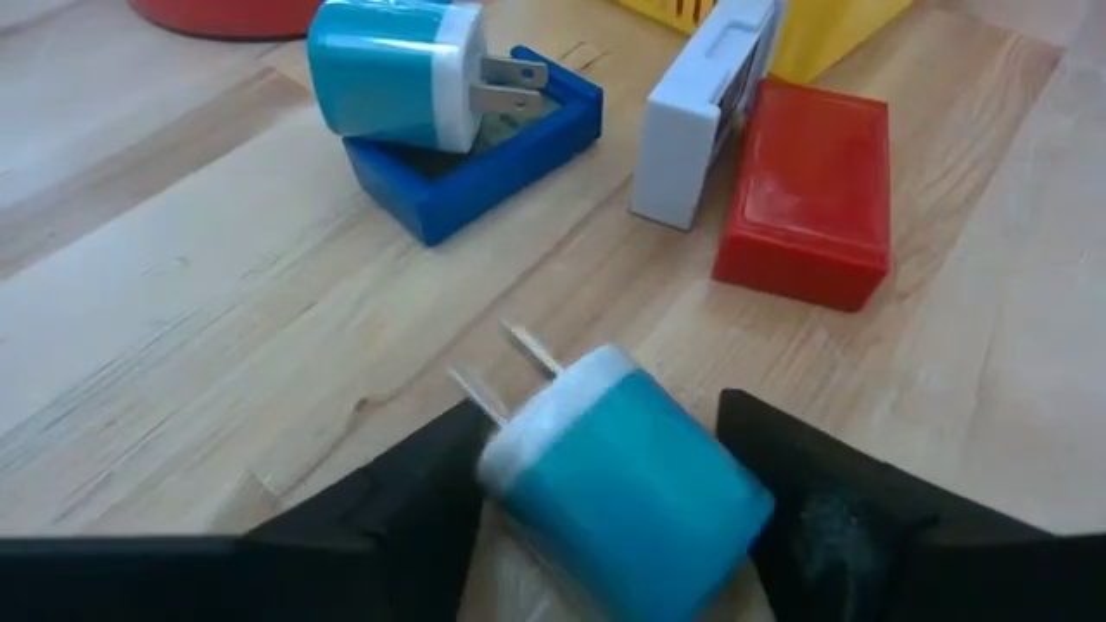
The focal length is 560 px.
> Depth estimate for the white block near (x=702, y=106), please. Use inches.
4.6
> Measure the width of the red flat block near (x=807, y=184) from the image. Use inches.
1.3
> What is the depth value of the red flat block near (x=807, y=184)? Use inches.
5.1
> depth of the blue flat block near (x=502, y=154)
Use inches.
5.5
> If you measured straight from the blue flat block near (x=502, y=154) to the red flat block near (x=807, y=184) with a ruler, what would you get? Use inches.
2.9
